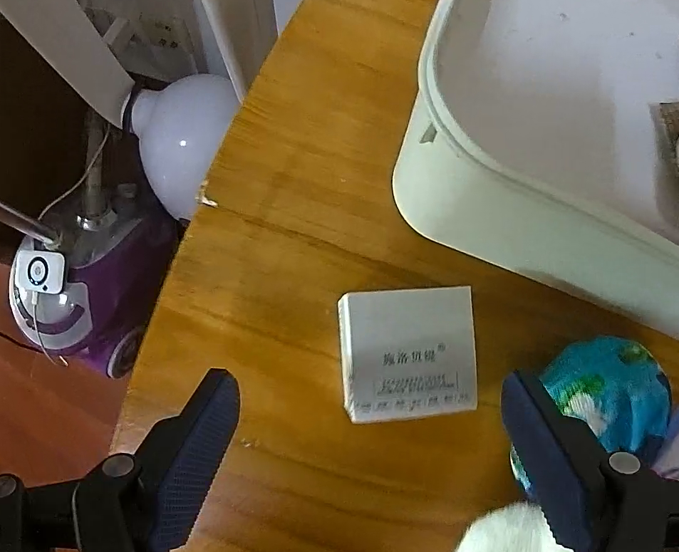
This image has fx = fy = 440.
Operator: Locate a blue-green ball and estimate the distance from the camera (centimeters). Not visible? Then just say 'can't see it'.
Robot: (607, 384), 12.7 cm
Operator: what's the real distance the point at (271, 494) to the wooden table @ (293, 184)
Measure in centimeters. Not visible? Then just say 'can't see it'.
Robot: About 11.3 cm
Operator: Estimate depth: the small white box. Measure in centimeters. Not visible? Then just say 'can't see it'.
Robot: About 12.8 cm
